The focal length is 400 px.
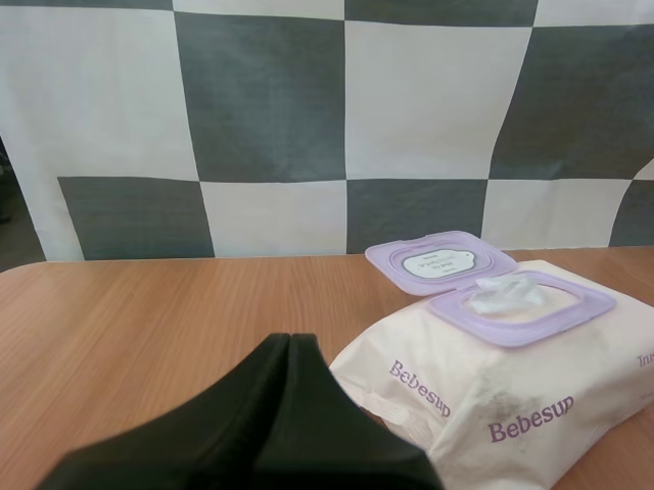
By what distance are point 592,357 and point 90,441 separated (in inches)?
12.11

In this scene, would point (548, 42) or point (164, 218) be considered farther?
point (164, 218)

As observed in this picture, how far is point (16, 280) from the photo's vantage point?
0.419 m

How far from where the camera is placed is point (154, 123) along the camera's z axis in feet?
1.270

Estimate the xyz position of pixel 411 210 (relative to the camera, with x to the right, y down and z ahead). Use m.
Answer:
(0.085, -0.037, 0.442)

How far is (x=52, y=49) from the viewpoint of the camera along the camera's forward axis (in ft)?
1.173

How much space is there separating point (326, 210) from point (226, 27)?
0.198 metres

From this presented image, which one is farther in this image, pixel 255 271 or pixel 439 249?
pixel 255 271

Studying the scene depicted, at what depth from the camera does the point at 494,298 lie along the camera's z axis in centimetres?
23.9

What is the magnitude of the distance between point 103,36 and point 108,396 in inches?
12.05

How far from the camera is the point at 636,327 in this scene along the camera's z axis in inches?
9.15

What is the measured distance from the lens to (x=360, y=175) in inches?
16.66

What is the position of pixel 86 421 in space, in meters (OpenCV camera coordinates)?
(-0.167, 0.120, 0.266)

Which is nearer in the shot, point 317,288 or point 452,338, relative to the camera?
point 452,338

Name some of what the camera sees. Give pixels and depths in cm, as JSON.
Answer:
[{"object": "crumpled white wipe", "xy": [507, 296], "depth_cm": 24.6}]

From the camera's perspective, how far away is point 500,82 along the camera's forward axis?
355 millimetres

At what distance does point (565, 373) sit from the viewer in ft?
0.686

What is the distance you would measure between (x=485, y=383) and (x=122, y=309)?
0.327m
